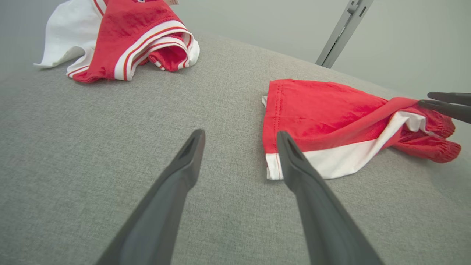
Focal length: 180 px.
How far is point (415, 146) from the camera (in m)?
0.236
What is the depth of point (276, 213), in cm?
16.8
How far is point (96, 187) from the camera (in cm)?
15.1
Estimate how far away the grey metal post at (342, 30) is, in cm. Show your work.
True size ~ 7.6 cm
Edges: (335, 26), (351, 36)
Size in the image = sqrt((351 - 335)**2 + (36 - 26)**2) = 19 px
Distance from the camera = focal length * true size / size in the image = 180 * 7.6 / 19 = 72.0 cm
